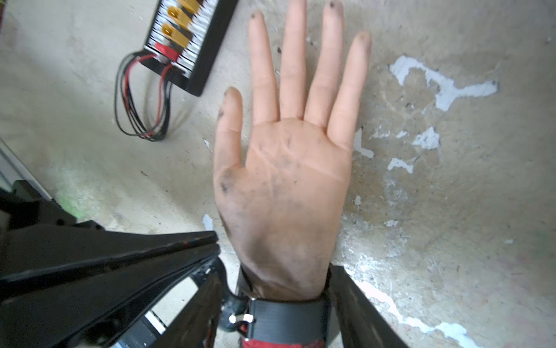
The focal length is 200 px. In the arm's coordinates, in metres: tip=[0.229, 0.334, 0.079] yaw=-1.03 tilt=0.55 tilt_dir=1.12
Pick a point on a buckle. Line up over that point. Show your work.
Buckle: at (240, 319)
Where the gripper would land: (286, 269)
Offset right in the picture ≈ -0.024 m
Offset up in the picture ≈ -0.026 m
Picture right, in the arm's axes = (cos(yaw), sin(yaw)) = (cos(-1.03), sin(-1.03)) = (0.515, -0.857)
Picture up, in the arm's axes = (-sin(yaw), cos(yaw)) = (0.857, 0.515)
Move = offset right * picture right + offset up * picture up = -0.024 * (0.515, -0.857) + (-0.026) * (0.857, 0.515) = (-0.035, 0.007) m
New position = tip + move = (0.229, 0.334) + (-0.035, 0.007) = (0.194, 0.341) m
Length of the move = sqrt((-0.035)^2 + 0.007^2) = 0.036 m
Lined up to begin with (within 0.02 m)? 0.036 >= 0.02, so no
